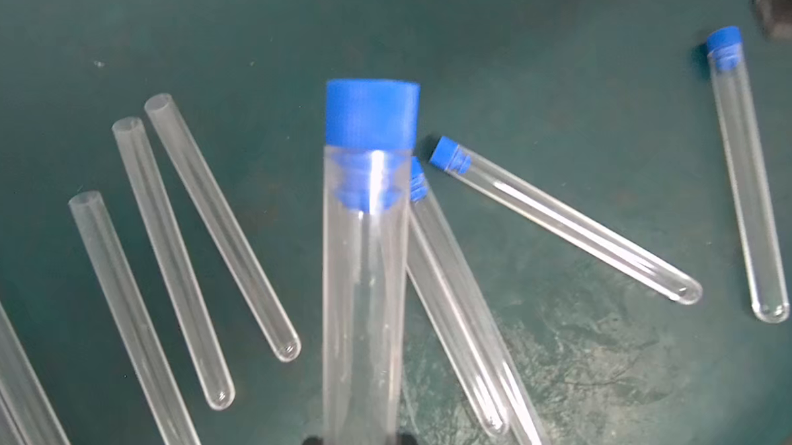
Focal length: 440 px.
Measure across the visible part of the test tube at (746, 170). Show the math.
Actual size ≈ 16.2 cm
Edges: (721, 28), (774, 323)
Size in pixels = √((774 − 721)² + (323 − 28)²) = 300 px
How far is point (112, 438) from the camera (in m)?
0.216
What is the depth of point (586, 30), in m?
0.268
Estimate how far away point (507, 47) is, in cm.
26.4
